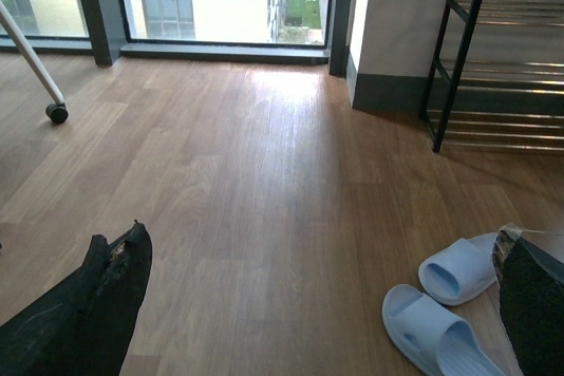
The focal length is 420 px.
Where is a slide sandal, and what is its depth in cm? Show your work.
Location: (432, 337)
Endpoints: (426, 374), (470, 327)
Span in pixels = √((470 - 426)² + (374 - 327)²) = 64 px
Physical span ≈ 9.2 cm
Depth = focal length · physical span / span in pixels = 420 · 9.2 / 64 = 60.4 cm
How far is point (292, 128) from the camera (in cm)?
115.4
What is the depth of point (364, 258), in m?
0.771
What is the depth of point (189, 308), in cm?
67.9
